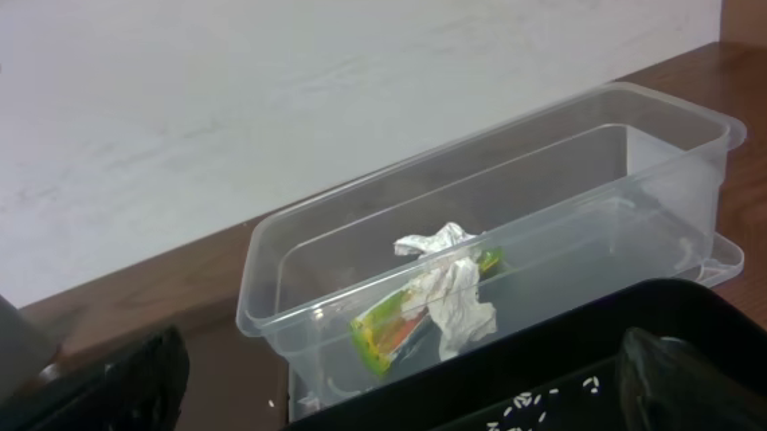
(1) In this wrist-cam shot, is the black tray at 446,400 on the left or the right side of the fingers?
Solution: The black tray at 446,400? right.
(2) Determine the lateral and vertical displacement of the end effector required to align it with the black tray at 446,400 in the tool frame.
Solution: Go 0.029 meters to the right and 0.142 meters down.
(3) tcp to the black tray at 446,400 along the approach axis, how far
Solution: The black tray at 446,400 is 0.116 meters ahead.
